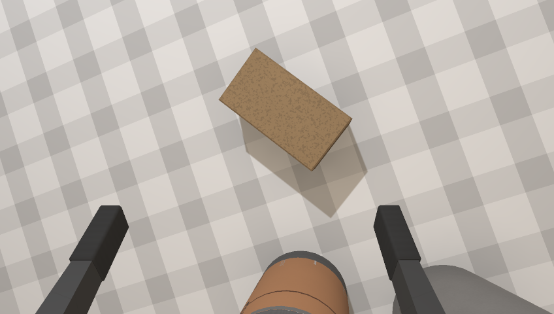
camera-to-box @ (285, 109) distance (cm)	18.7
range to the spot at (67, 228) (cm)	25.5
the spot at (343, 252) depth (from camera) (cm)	22.1
